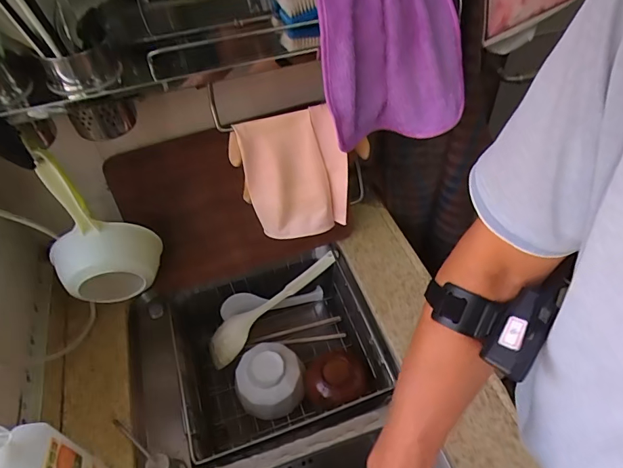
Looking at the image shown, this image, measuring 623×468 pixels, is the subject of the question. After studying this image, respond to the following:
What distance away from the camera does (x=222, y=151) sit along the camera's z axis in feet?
2.31

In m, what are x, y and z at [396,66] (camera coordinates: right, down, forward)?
(0.104, -0.205, 0.530)

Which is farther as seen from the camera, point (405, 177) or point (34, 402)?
point (405, 177)

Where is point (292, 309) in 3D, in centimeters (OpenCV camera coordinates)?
(-3.6, 14.6, 83.8)

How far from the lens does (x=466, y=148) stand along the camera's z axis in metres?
0.72

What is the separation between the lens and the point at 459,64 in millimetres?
542

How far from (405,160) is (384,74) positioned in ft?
0.74

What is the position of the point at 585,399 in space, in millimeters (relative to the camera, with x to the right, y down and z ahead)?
(198, 119, 314)

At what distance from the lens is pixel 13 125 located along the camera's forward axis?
0.48m

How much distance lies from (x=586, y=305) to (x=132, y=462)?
0.56m

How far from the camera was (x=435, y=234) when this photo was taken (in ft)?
2.82

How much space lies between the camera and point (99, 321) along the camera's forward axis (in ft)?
2.30

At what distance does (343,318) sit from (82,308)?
44.7 cm

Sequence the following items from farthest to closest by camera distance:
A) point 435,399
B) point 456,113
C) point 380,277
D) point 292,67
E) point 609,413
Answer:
point 380,277 → point 456,113 → point 292,67 → point 435,399 → point 609,413

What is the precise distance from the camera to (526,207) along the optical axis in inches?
11.77

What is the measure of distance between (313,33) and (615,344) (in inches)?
18.31

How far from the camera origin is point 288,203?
621 mm

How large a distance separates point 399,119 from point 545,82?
31.1 cm

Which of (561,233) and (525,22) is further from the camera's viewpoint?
(525,22)

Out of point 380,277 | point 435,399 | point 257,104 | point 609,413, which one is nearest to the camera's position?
point 609,413

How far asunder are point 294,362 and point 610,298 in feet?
1.75

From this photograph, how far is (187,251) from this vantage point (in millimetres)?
710

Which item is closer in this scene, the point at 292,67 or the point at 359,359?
the point at 292,67
